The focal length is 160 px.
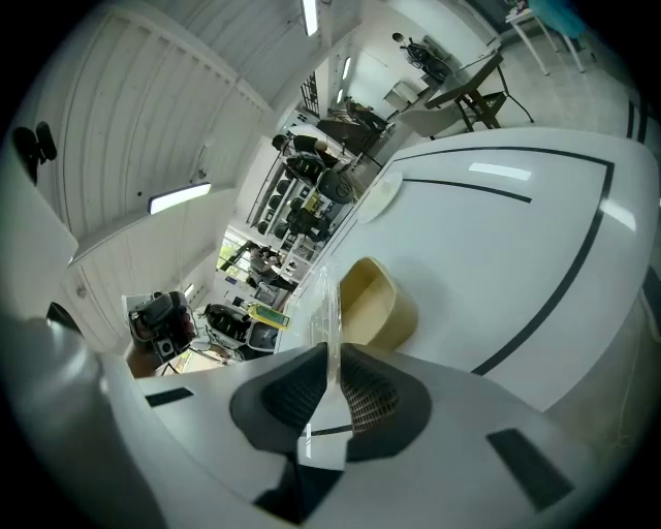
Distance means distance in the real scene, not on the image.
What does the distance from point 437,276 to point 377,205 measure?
23.8cm

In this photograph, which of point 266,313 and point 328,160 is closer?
point 266,313

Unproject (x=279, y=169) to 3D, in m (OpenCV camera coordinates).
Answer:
(-1.108, -2.001, 2.895)

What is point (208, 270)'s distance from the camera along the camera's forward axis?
4.230 metres

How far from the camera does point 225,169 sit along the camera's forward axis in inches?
106.79

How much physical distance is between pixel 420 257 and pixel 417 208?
93mm

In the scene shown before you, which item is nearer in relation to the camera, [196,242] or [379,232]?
[379,232]

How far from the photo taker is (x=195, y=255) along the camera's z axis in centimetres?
330.6

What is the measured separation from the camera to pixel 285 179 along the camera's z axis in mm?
3129

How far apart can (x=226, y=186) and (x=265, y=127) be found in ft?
5.337

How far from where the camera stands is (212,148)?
194.3cm

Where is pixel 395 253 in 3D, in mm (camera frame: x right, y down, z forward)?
(89, -16, 213)

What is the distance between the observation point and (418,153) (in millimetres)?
287

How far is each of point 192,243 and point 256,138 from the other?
9.218ft

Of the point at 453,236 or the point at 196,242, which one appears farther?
the point at 196,242

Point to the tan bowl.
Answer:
(379,303)

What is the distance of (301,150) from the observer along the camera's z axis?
1.612 m

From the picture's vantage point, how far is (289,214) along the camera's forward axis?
2829mm
